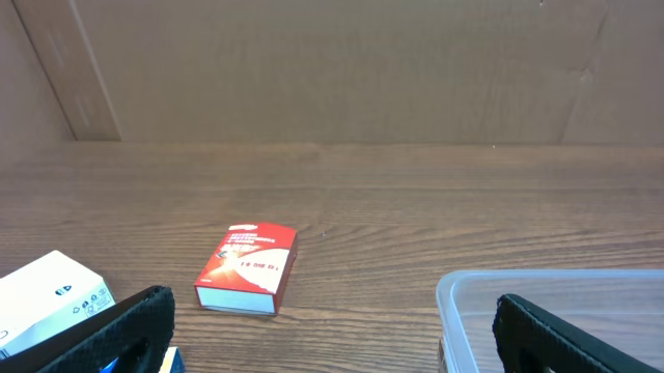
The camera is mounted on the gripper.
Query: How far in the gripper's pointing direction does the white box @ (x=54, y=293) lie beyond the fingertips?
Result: About 13.2 cm along the axis.
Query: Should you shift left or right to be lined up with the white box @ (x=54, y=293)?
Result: The answer is left.
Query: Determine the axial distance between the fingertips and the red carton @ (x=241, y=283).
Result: About 14.8 cm.
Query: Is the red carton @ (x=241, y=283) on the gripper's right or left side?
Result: My answer: left.
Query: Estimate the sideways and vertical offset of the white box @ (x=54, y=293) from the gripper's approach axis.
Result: To line the gripper up with the white box @ (x=54, y=293) in its own frame, it should move 22.4 cm left and 12.3 cm down.
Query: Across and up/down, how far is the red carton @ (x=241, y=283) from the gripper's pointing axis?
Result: Move the gripper 7.7 cm left and 12.5 cm down.
